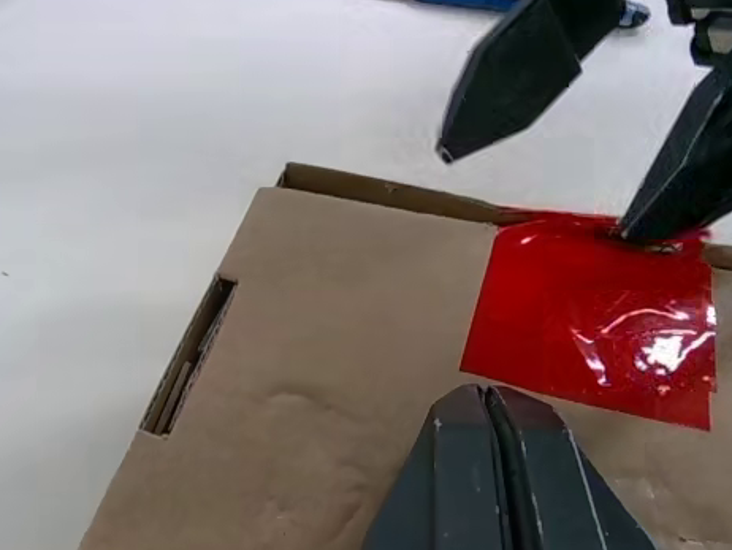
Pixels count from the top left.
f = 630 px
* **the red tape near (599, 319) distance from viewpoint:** 115 millimeters
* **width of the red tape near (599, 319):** 44 millimeters
